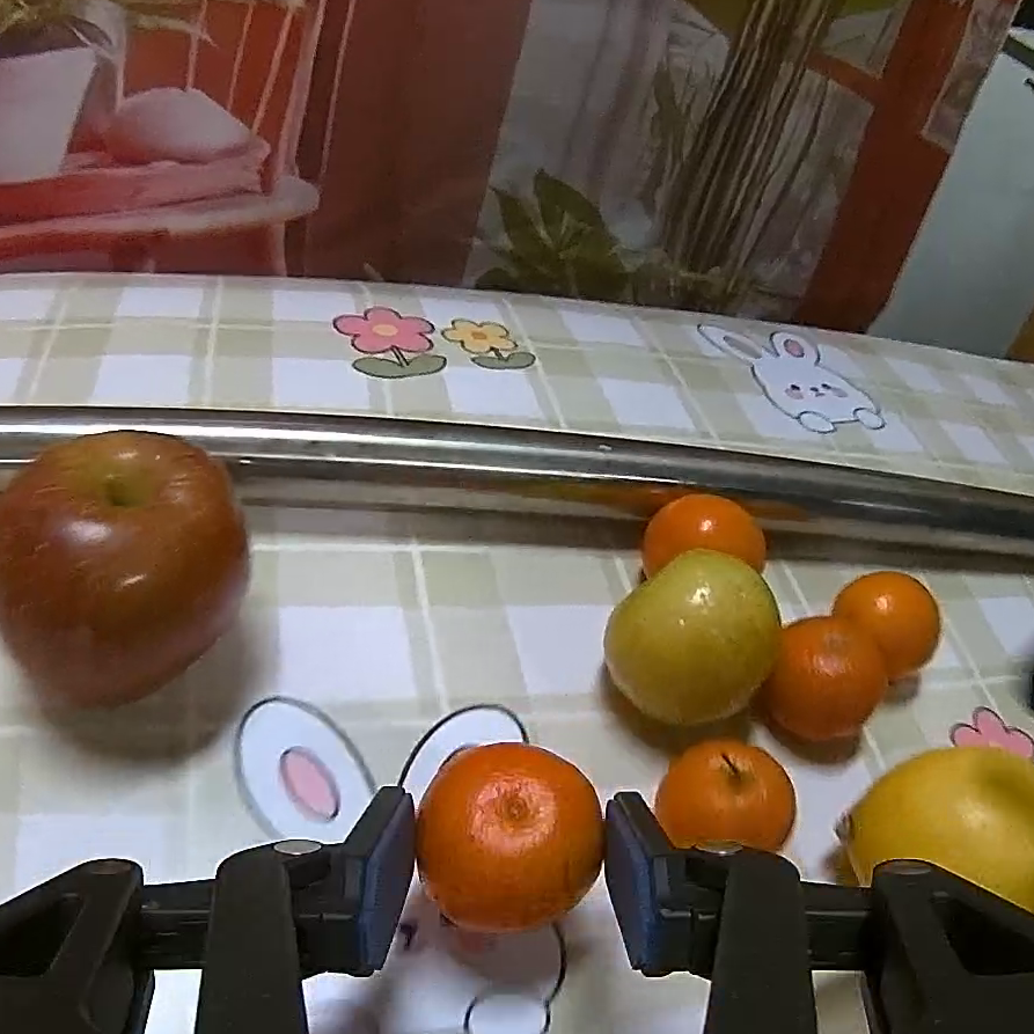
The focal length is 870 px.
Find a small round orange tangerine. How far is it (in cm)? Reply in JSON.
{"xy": [508, 835], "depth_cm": 14.2}
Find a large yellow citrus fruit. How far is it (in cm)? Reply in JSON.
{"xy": [962, 828], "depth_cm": 18.8}
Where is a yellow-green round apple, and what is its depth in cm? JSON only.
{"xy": [690, 637], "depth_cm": 22.3}
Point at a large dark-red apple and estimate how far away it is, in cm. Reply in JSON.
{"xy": [116, 562], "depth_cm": 18.0}
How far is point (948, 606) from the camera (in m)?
0.33
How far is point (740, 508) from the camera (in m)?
0.28
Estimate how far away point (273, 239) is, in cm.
54.8
